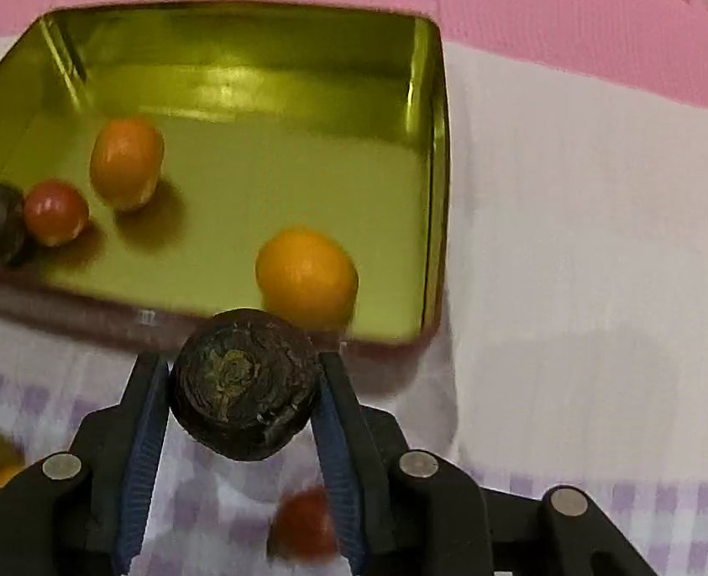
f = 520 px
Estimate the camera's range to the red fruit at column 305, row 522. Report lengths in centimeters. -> The depth is 15.5 centimeters.
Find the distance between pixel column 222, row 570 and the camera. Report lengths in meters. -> 0.165 meters, roughly.
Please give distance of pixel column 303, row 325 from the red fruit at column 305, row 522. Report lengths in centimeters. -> About 7.2 centimeters, straight-line.
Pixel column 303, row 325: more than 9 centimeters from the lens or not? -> Yep.
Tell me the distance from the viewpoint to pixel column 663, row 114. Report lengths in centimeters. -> I'd say 28.6 centimeters.
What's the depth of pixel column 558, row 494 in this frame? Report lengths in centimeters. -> Around 7.9 centimeters.
